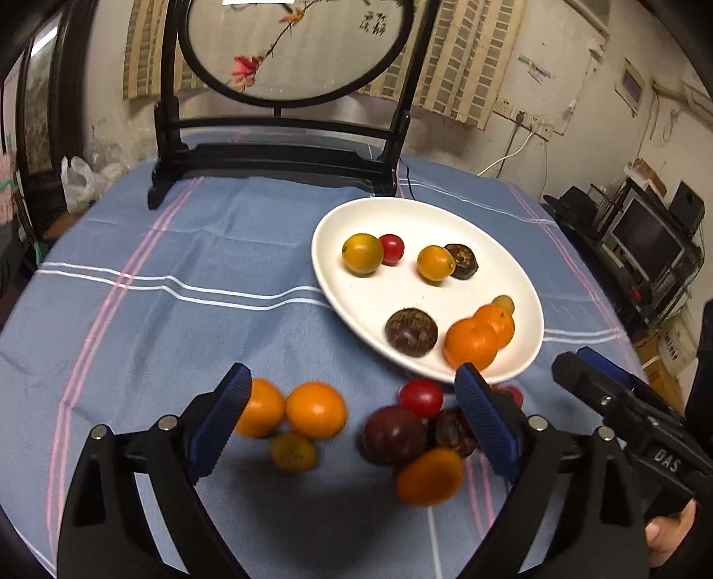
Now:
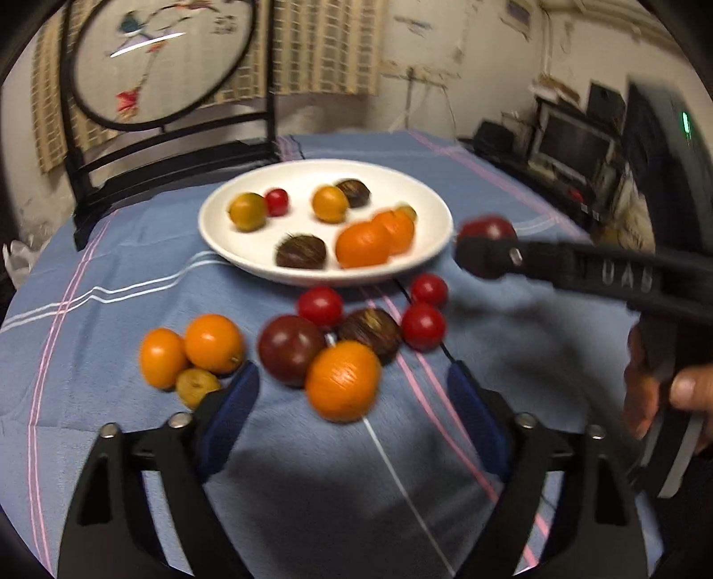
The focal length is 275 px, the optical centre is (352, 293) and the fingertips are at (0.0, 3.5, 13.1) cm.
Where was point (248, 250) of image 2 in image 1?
[356, 304]
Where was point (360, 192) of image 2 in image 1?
[470, 265]
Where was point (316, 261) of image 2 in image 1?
[427, 347]
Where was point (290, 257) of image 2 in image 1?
[405, 336]
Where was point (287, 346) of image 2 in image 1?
[398, 440]
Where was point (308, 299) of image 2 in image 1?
[413, 389]
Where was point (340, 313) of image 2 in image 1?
[439, 410]
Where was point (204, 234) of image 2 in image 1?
[315, 267]
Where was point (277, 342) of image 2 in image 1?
[391, 435]
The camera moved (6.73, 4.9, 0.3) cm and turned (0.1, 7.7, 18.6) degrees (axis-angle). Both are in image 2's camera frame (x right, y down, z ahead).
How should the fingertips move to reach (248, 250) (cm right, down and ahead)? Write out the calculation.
Same point in image 1: (356, 304)
Lens distortion: too large to triangulate
Estimated depth: about 23.2 cm
Right of the camera: about -9.4 cm
Down from the camera: about -3.8 cm
Offset = (right, down, depth) - fingertips = (-9.4, -3.8, 23.2) - (0.0, 3.5, 13.1) = (-9.4, -7.3, 10.1) cm
If I closed now, would that point be between the fingertips? no
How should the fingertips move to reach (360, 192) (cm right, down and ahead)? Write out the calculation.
Same point in image 1: (470, 265)
Lens distortion: too large to triangulate
Estimated depth: about 29.5 cm
Right of the camera: about 0.9 cm
Down from the camera: about -11.3 cm
Offset = (right, down, depth) - fingertips = (0.9, -11.3, 29.5) - (0.0, 3.5, 13.1) = (0.9, -14.8, 16.4) cm
If I closed now, would that point be between the fingertips? no
